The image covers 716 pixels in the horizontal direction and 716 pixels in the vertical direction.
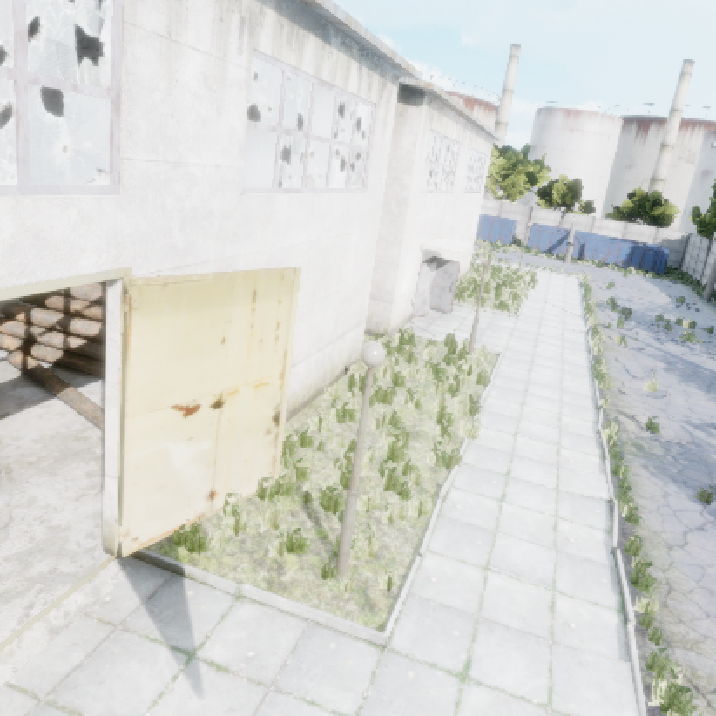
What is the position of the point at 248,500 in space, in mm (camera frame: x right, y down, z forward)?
(-1761, 2316, 9715)

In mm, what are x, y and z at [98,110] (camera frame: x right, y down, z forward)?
(-7701, -7499, 17028)

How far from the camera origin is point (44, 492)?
30.4 feet

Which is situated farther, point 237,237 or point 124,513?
point 237,237

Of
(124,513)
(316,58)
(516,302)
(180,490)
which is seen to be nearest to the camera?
(124,513)

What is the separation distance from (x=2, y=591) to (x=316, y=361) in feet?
23.6

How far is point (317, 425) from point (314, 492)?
223 centimetres

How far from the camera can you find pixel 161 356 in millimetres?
7424

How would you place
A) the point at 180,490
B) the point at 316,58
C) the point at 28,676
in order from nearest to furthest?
the point at 28,676, the point at 180,490, the point at 316,58

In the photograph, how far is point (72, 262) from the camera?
6.07 meters

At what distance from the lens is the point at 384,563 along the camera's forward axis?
859 centimetres

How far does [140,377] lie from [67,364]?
7.11 metres

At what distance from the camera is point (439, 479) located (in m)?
10.9

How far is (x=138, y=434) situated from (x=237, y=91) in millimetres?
4875

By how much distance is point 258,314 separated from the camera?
841cm

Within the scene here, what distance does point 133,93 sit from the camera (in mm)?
6164

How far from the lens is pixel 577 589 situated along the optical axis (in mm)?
8434

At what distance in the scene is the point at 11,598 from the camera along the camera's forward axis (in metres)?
7.32

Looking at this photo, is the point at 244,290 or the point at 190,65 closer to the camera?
the point at 190,65

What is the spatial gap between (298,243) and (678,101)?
3236 inches

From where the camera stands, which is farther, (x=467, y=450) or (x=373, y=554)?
(x=467, y=450)

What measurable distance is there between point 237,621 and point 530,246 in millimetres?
45569

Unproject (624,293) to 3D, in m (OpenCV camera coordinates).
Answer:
(17.25, -4.23, 34.15)
